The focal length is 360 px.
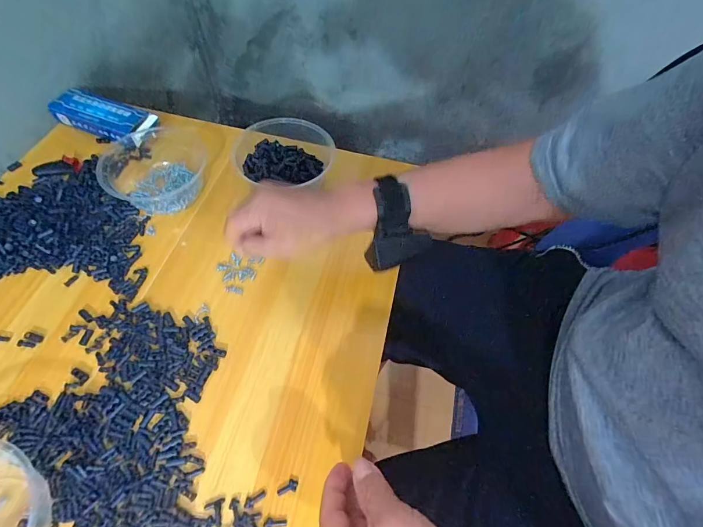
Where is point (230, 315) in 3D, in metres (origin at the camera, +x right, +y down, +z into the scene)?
(-0.144, 0.061, 0.424)

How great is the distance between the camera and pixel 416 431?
0.825m

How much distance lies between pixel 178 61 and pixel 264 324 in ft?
2.430

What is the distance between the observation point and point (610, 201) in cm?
33.7

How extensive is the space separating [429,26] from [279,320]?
0.554 meters

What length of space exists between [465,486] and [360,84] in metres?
0.776

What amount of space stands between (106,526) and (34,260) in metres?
0.314

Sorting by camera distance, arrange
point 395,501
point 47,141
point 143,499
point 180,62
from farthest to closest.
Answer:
1. point 180,62
2. point 47,141
3. point 143,499
4. point 395,501

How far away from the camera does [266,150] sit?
1.677ft

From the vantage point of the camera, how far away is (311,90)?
2.834ft

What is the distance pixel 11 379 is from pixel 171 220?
238 mm

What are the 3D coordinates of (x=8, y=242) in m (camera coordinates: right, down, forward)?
(-0.417, -0.025, 0.429)

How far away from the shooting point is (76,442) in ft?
1.124

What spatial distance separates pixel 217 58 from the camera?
2.706 feet

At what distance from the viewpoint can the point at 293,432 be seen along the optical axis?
36.7cm

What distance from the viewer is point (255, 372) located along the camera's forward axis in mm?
392

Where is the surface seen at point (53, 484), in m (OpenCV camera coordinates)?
(-0.273, 0.202, 0.324)

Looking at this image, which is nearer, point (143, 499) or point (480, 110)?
point (143, 499)

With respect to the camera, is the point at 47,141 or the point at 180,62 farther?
the point at 180,62

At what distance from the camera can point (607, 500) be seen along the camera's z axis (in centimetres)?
26.0

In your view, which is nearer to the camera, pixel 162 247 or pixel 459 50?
pixel 162 247

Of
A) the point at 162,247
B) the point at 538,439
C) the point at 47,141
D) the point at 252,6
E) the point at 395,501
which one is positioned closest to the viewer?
the point at 395,501

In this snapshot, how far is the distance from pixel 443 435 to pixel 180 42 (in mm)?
1052
